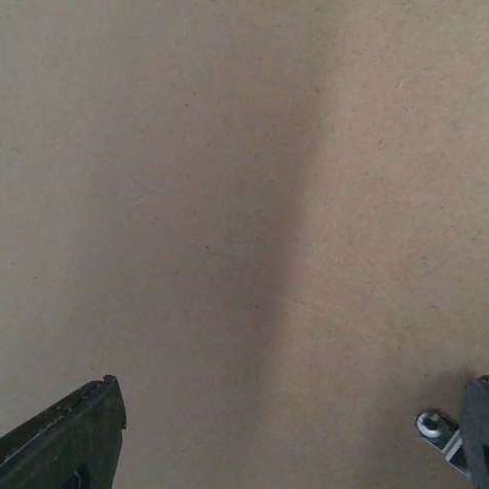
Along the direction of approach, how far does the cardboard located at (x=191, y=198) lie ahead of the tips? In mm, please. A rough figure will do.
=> 44
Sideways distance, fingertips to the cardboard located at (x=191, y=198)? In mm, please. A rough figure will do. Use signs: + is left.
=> 27
